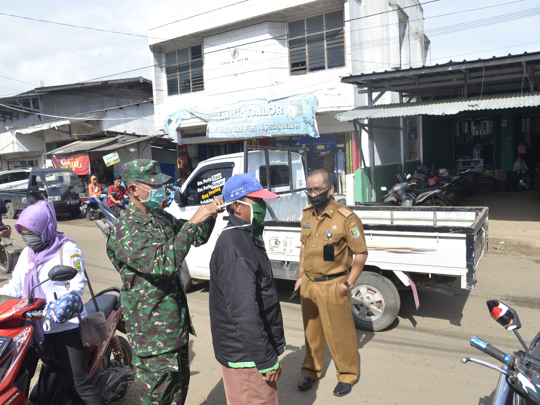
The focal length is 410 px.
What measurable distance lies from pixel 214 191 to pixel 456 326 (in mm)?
3429

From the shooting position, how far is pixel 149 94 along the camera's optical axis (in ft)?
74.1

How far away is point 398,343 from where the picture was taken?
4.38 m

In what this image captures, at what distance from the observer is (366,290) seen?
4.63m

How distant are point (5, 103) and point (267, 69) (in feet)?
65.1

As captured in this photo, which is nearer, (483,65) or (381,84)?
(483,65)

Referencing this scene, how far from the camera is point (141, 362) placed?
246 centimetres

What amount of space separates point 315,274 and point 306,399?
105 centimetres

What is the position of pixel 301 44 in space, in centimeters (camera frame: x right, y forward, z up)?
(109, 1424, 544)

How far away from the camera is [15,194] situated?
52.9ft

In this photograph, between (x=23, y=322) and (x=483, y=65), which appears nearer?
(x=23, y=322)

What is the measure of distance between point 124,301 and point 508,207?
12363 millimetres

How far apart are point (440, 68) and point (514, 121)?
25.2ft

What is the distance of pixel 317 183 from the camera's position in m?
3.69

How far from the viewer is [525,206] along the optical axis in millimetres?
12004

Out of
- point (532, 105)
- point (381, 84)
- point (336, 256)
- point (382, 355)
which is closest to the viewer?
point (336, 256)

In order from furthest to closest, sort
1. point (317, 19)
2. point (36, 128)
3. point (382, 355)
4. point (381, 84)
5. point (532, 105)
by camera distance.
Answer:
point (36, 128), point (317, 19), point (381, 84), point (532, 105), point (382, 355)

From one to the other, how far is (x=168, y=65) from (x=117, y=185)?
25.0 feet

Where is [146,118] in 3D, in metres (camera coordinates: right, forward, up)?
(-6.43, 21.34, 4.35)

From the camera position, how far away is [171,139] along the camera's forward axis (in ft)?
62.1

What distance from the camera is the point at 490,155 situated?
52.5 ft

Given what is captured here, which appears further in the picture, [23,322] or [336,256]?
[336,256]

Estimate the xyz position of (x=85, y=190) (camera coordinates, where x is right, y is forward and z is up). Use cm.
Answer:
(-772, 1710, 52)
